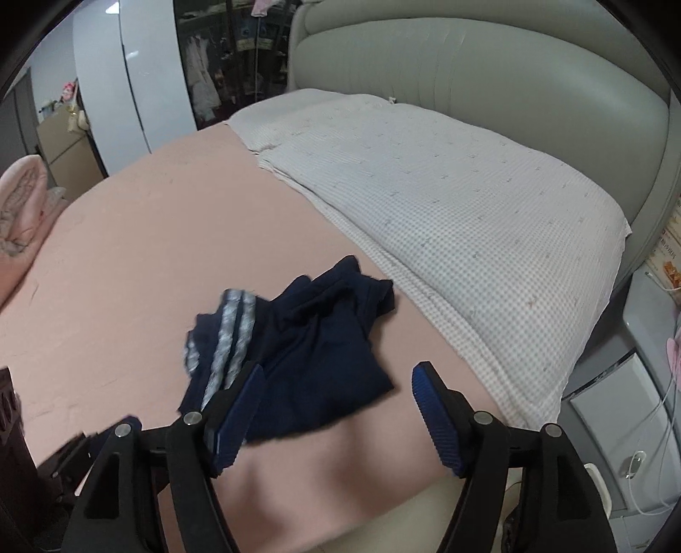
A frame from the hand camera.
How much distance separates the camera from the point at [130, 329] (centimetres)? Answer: ~26.9 centimetres.
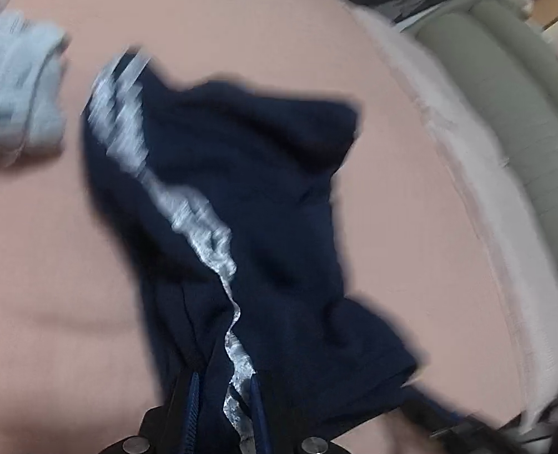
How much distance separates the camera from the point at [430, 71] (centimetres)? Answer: ~100.8 centimetres.
